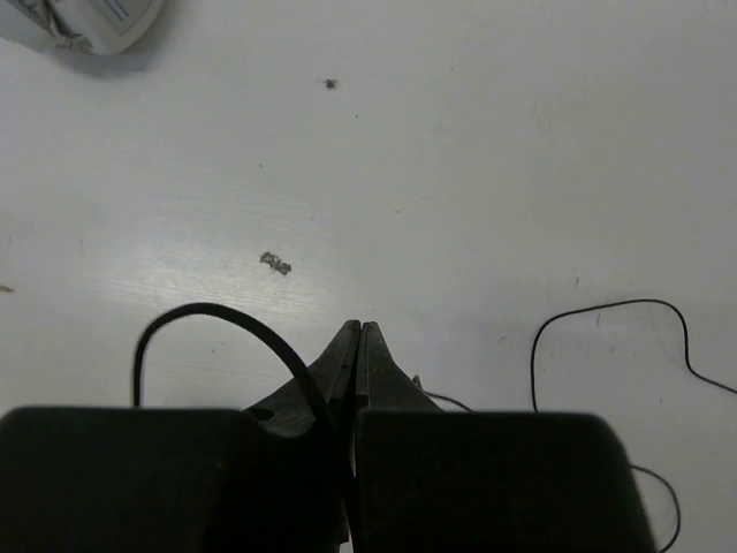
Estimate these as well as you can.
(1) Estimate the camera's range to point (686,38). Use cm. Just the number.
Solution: 41
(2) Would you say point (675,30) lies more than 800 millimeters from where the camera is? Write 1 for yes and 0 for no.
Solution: 0
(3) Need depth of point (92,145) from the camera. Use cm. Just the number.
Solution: 40
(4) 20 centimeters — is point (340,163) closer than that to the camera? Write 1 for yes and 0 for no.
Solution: 0
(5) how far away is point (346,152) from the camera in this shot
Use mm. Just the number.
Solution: 401
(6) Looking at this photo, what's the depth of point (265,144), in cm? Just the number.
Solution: 40
